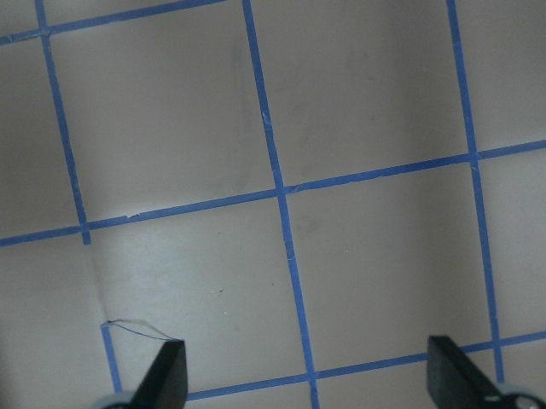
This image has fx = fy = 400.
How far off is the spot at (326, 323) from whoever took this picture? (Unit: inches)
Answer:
around 19.7 in
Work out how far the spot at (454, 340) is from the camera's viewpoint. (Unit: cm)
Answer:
around 50.3 cm
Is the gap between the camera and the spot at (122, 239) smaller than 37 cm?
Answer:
no
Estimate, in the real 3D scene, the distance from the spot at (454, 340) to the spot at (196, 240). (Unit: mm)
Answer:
around 349 mm
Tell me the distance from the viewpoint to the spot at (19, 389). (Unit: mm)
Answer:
around 508 mm
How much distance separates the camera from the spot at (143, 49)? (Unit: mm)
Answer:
around 472 mm
